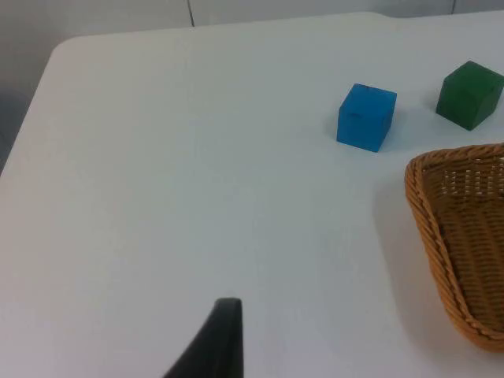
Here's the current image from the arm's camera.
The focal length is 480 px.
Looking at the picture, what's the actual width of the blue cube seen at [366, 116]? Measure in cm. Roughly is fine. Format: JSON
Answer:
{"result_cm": 6}
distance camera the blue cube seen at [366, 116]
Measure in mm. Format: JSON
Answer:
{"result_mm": 517}
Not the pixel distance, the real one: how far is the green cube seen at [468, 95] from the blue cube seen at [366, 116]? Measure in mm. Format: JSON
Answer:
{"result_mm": 117}
